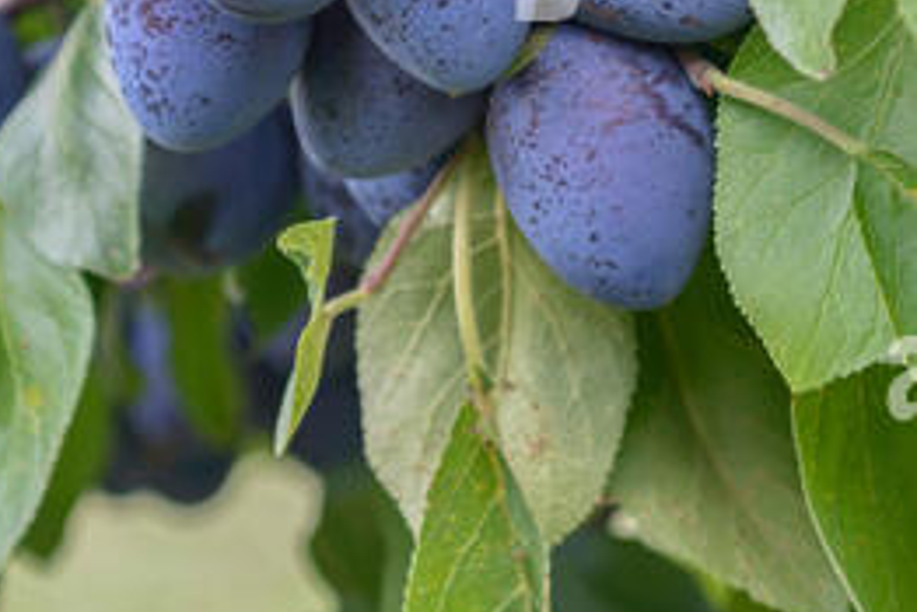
Any idea how wide the blemished plum at 607,166 is in inches?
1.2

Where along the depth axis is the blemished plum at 607,166, counting from the camera in inches?
17.7

